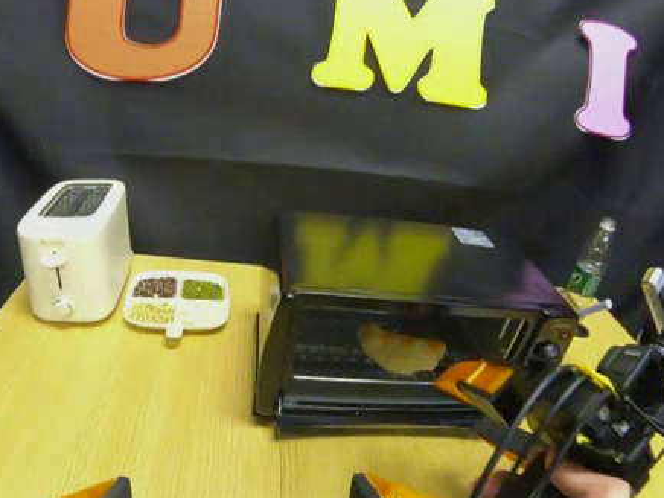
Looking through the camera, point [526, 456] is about 28.0 centimeters away.
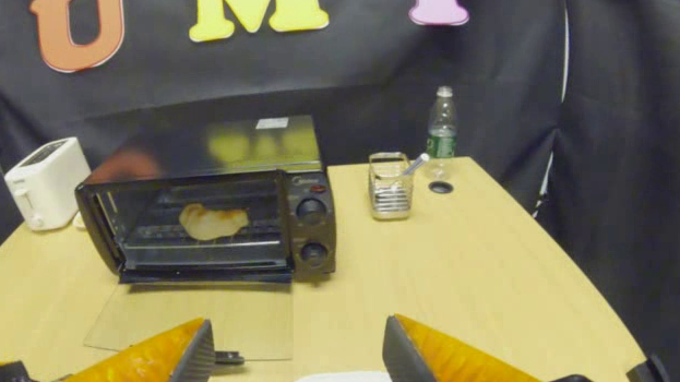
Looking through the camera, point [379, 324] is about 42.0 centimeters away.
